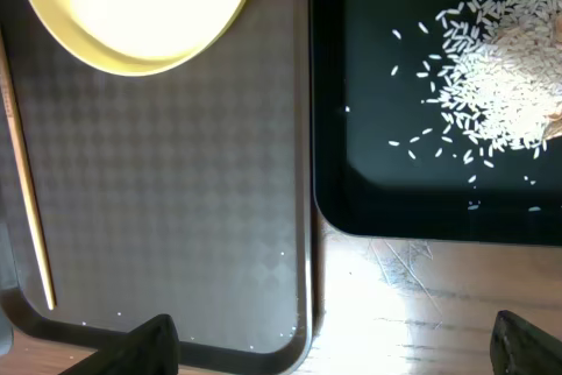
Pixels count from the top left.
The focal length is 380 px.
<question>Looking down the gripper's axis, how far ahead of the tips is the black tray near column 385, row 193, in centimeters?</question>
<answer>Approx. 15.4 cm</answer>
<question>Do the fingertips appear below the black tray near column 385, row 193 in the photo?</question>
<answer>Yes</answer>
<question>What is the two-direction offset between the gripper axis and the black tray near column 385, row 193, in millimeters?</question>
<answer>37 mm to the right; 22 mm down</answer>
